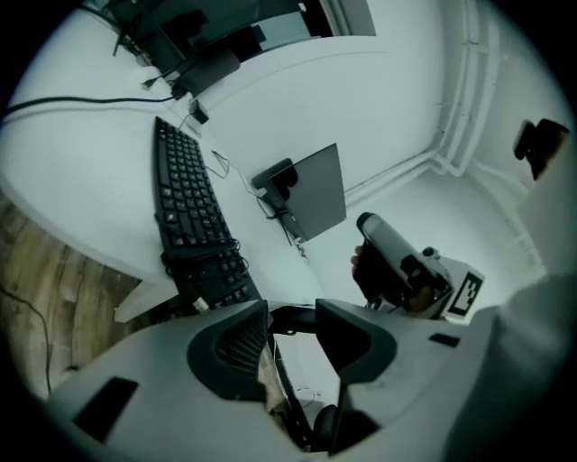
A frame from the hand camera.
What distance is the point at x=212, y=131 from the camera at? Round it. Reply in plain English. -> About 50 cm from the camera.
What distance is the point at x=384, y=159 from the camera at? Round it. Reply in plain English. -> About 100 cm from the camera.
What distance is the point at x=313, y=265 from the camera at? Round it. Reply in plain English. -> About 139 cm from the camera.
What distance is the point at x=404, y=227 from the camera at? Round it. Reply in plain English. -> About 112 cm from the camera.
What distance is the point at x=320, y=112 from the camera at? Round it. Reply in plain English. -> About 60 cm from the camera.
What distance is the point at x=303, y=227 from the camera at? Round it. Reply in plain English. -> About 98 cm from the camera.
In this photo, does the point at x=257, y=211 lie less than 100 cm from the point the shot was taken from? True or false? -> True.
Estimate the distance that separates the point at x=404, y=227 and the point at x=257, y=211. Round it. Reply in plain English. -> Roughly 138 cm.
